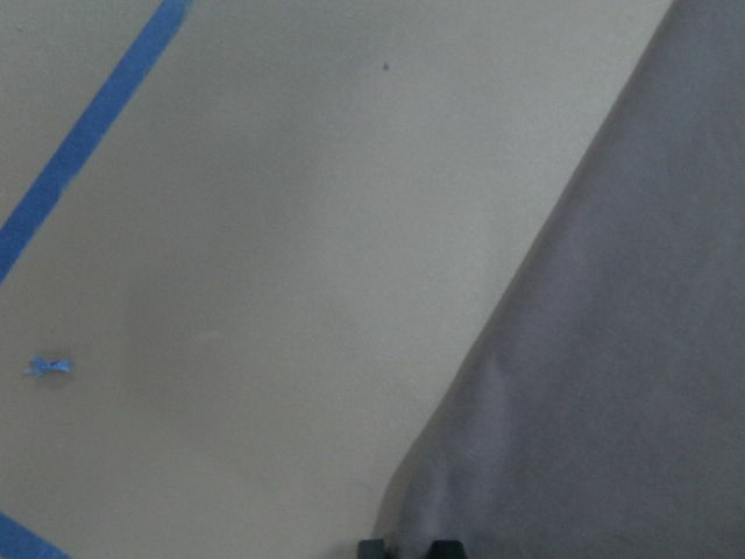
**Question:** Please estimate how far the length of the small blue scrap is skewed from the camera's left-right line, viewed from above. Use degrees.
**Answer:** Approx. 0 deg.

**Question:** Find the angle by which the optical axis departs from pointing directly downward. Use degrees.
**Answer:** Approx. 9 deg.

